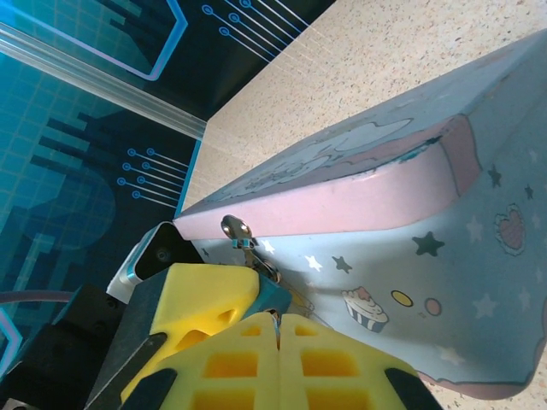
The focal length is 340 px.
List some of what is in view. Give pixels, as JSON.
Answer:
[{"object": "key", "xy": [275, 317]}]

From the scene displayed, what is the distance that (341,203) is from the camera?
87mm

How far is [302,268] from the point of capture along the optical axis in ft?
0.402

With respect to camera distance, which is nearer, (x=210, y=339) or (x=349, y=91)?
(x=210, y=339)

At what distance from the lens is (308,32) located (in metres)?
0.482

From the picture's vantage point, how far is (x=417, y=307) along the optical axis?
92 millimetres

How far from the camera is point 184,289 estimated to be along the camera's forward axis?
0.123 metres

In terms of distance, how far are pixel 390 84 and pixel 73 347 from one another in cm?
29.4

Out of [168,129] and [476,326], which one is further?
[168,129]

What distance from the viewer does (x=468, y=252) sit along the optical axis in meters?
0.082

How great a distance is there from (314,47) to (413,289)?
43.2 cm

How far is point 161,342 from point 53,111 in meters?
0.769

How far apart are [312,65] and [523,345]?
0.411m

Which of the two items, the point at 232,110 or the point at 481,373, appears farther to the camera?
the point at 232,110

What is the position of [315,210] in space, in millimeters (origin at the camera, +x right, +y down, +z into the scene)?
(12, 1, 97)

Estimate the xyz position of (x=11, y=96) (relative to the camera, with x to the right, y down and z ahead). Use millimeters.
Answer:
(-528, -225, 664)

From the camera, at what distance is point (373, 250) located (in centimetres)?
9.2

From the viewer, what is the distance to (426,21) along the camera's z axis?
280mm
